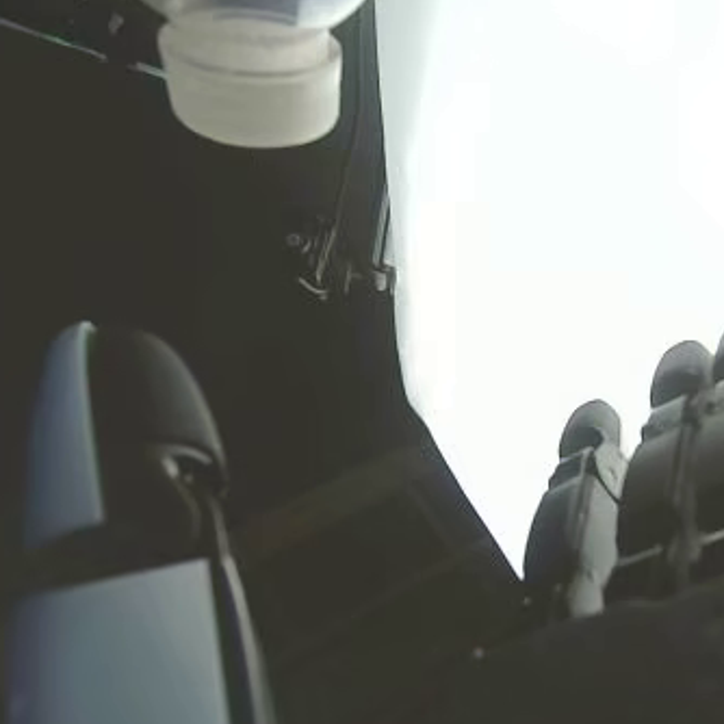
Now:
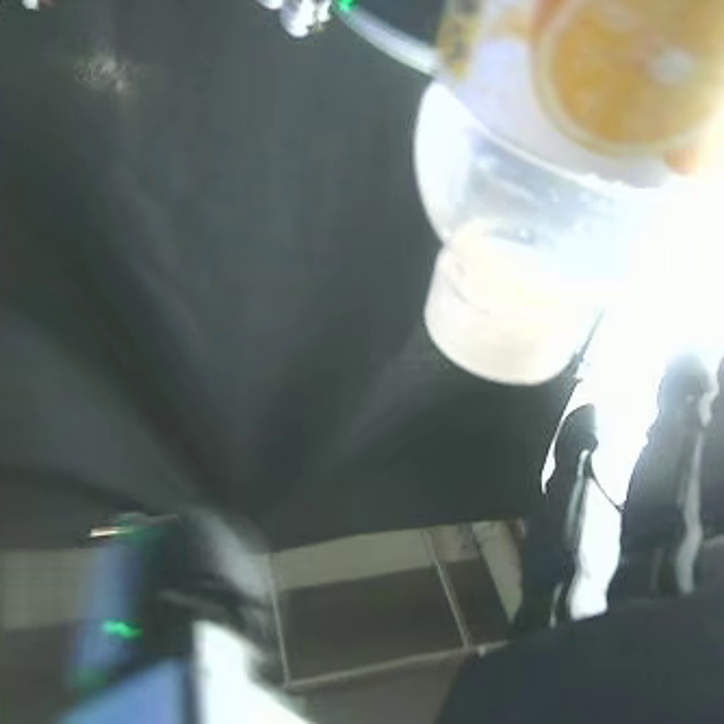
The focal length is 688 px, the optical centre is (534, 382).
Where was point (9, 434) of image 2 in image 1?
out of view
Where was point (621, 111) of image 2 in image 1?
moved
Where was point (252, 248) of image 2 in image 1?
out of view
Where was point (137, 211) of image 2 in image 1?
out of view
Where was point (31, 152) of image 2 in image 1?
out of view
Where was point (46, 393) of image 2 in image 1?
out of view
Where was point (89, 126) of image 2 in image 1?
out of view
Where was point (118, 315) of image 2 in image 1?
out of view
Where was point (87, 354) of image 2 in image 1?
out of view
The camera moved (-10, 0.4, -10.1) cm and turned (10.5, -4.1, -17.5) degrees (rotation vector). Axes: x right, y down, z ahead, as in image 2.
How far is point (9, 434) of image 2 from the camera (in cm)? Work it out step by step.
Same point in image 1: out of view, so can't triangulate
Estimated depth: about 73.7 cm
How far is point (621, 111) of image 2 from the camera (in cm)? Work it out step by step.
Same point in image 1: it moved, so can't triangulate
Estimated depth: about 10.9 cm
